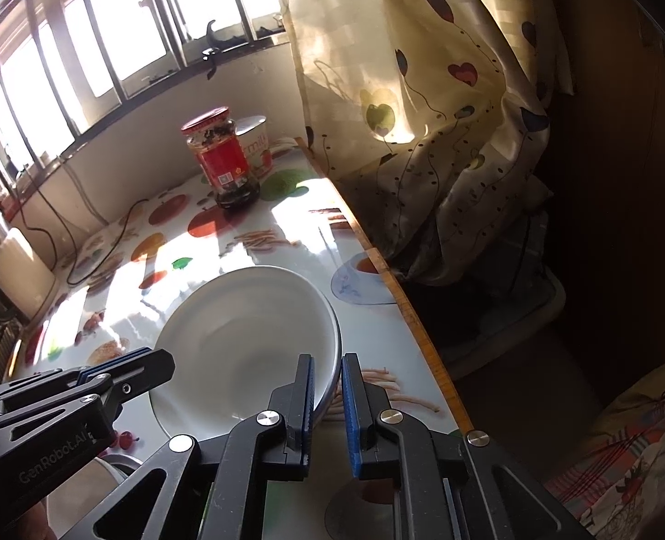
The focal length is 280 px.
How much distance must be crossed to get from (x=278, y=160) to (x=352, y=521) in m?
0.482

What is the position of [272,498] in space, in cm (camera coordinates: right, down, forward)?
(-3.6, 13.8, 12.7)

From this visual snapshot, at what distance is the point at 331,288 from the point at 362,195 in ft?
0.948

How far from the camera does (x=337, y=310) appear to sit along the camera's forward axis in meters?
0.215

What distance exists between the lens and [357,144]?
42.1 centimetres

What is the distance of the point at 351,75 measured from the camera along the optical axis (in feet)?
1.117

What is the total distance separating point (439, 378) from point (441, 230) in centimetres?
29.3

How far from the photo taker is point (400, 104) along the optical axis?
0.334 metres

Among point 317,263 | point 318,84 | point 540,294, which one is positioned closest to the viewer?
point 317,263

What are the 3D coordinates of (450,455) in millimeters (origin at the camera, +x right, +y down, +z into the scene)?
(34, 52, 62)

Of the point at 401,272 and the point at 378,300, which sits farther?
the point at 401,272

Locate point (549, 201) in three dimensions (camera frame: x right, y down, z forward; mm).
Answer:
(557, -186, 555)

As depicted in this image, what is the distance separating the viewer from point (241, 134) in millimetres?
350

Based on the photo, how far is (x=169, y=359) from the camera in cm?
13.2

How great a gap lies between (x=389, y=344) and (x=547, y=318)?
1.837 ft

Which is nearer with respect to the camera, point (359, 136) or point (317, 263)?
point (317, 263)

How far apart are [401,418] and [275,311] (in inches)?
4.09

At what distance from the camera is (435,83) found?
13.75 inches

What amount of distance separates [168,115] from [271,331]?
0.521 m

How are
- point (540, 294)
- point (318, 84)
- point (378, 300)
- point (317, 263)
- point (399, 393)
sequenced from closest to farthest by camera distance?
point (399, 393), point (378, 300), point (317, 263), point (318, 84), point (540, 294)

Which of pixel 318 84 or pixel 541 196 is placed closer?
pixel 318 84

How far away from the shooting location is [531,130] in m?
0.286

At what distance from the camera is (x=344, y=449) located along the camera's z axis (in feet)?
0.473
